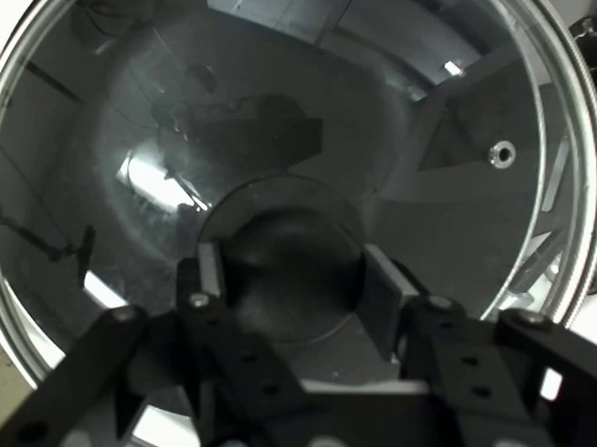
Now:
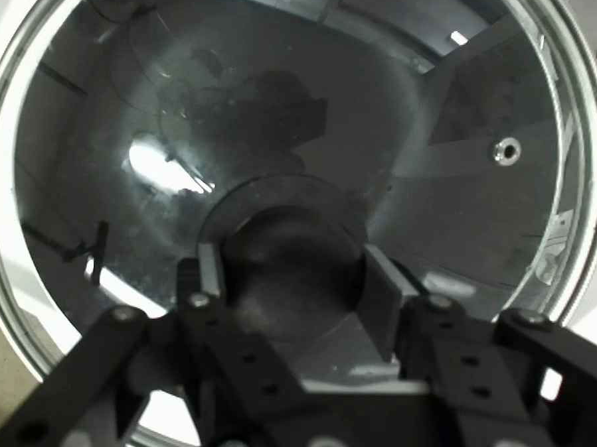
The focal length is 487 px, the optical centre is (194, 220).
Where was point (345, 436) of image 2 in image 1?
on the gripper
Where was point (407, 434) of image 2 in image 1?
on the gripper
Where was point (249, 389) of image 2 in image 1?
on the gripper
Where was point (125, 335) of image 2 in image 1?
on the gripper
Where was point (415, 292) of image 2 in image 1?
on the gripper
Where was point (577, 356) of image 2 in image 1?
on the gripper
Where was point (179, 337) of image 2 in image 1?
on the gripper
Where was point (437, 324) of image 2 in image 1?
on the gripper
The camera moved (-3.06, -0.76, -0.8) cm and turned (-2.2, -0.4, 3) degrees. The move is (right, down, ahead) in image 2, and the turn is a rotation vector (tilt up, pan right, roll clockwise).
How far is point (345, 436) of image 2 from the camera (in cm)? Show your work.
In image 1: it moves with the camera, so can't triangulate
Depth by eye ≈ 7.5 cm
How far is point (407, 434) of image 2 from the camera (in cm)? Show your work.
In image 1: it moves with the camera, so can't triangulate
Depth by eye ≈ 8.6 cm
